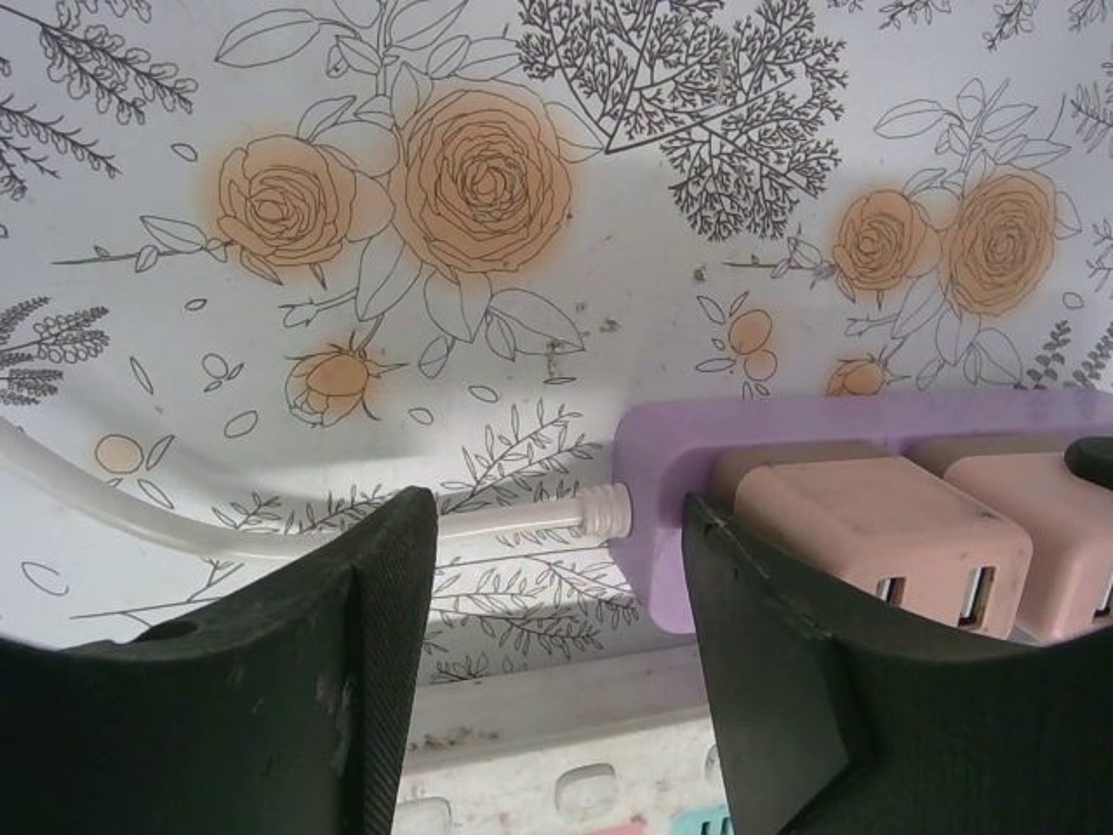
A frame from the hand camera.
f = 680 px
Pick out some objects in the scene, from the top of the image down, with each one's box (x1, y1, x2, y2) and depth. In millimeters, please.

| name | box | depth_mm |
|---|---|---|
| purple power strip | [610, 390, 1113, 633] | 148 |
| pink power plug | [713, 442, 1033, 638] | 115 |

